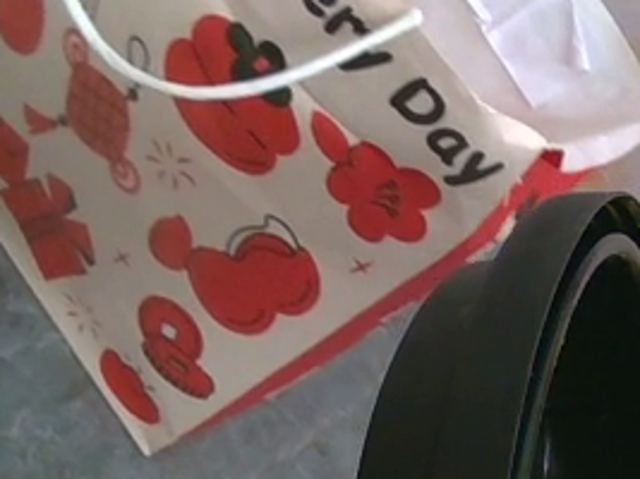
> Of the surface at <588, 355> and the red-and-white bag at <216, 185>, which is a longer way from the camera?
The red-and-white bag at <216, 185>
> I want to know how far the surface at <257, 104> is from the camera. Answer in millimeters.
Roughly 327 mm
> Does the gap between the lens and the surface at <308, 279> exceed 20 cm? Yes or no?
Yes
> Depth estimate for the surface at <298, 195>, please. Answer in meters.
Roughly 0.339 m
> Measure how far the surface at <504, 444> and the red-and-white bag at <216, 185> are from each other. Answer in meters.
Roughly 0.281 m
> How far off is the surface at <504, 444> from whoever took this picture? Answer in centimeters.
Roughly 8.3 cm
